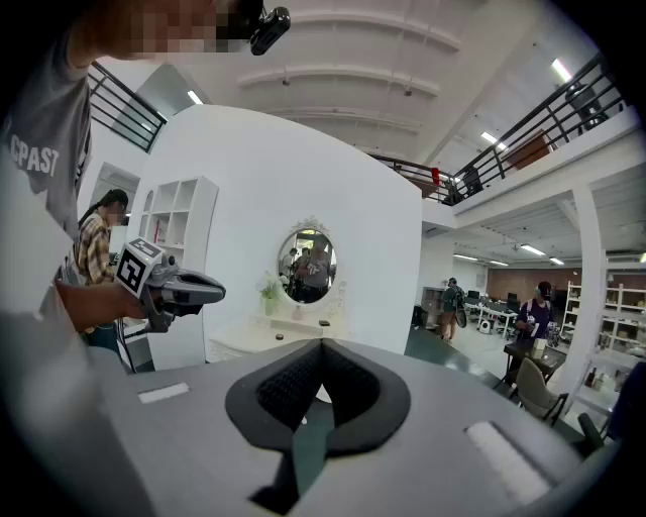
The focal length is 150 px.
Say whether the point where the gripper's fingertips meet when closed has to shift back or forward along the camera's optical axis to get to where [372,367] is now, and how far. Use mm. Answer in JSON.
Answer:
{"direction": "back", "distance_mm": 36}

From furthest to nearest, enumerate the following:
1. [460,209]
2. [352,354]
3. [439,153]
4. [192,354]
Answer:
[439,153] > [460,209] > [192,354] > [352,354]

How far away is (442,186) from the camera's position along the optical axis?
8.296 ft

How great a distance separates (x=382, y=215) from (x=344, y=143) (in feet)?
2.475

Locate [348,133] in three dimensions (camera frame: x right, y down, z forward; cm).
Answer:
(81.5, -404.0, 392.6)

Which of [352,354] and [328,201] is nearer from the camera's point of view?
[352,354]

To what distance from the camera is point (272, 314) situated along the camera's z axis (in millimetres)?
1097

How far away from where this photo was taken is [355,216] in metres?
1.149

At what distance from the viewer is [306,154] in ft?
3.864

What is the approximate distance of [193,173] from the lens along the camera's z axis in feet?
4.082

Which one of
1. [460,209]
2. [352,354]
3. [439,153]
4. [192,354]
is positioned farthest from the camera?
[439,153]

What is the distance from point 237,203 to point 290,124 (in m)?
0.952

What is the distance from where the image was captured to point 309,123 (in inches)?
152.72

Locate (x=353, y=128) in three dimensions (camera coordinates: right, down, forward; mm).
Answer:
(979, -4222, 3863)

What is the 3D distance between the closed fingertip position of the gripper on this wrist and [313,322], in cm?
104.0

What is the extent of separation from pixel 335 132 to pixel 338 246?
4.851 m

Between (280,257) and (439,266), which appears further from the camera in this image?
(439,266)

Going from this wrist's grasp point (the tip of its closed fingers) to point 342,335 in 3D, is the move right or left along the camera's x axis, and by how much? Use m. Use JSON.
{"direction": "right", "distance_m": 0.145}

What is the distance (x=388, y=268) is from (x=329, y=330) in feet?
2.124

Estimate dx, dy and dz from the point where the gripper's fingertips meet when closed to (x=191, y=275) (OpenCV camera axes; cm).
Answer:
(-22.1, -3.0, 10.9)

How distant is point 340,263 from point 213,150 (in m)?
1.809

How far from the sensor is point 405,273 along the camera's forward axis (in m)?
1.140

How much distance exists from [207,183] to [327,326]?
5.229ft

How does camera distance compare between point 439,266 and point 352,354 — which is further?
point 439,266

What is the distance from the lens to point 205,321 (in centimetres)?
124.7

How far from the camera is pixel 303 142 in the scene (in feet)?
3.886

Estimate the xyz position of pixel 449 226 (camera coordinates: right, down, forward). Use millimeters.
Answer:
(2499, -698, 2453)
